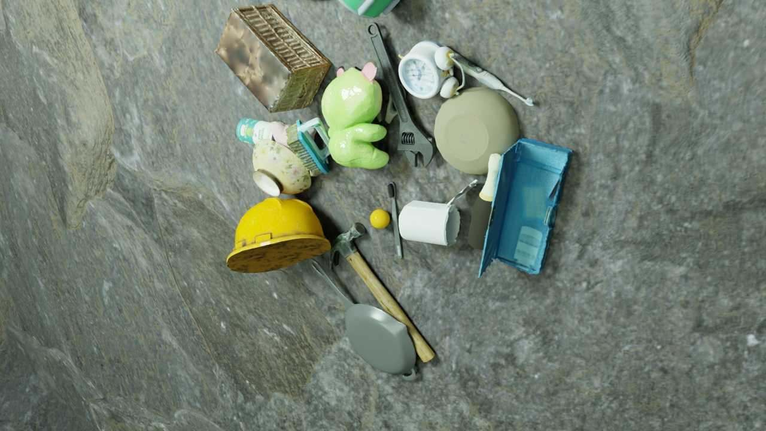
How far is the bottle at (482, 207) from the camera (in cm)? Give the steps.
Opposite edges: (494, 153), (474, 248)
Real size parallel to the image plane ≈ 17.0 cm
Size in the image = sqrt((494 - 474)^2 + (248 - 153)^2) = 97 px
Focal length ≈ 550 px
Distance = focal length * real size / size in the image = 550 * 17.0 / 97 = 96.4 cm
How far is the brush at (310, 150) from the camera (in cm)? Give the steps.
Opposite edges: (312, 118), (312, 176)
Real size parallel to the image plane ≈ 11.6 cm
Size in the image = 176 - 118 = 58 px
Distance = focal length * real size / size in the image = 550 * 11.6 / 58 = 110.0 cm
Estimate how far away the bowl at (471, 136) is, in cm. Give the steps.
Opposite edges: (477, 87), (477, 175)
Real size parallel to the image plane ≈ 15.0 cm
Size in the image = 175 - 87 = 88 px
Distance = focal length * real size / size in the image = 550 * 15.0 / 88 = 93.8 cm
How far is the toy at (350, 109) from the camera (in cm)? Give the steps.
Opposite edges: (350, 67), (363, 168)
Real size parallel to the image plane ≈ 18.9 cm
Size in the image = sqrt((363 - 350)^2 + (168 - 67)^2) = 102 px
Distance = focal length * real size / size in the image = 550 * 18.9 / 102 = 101.9 cm
